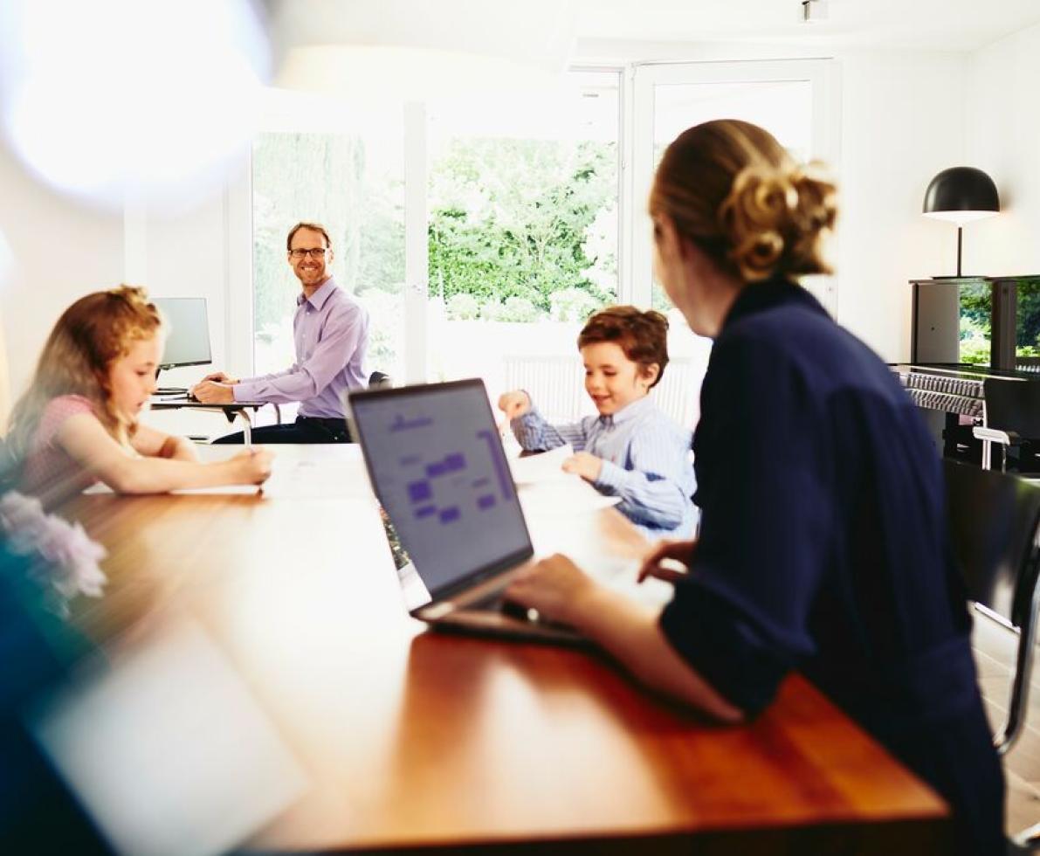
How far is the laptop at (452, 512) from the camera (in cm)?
132.9
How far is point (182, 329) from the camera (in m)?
5.129
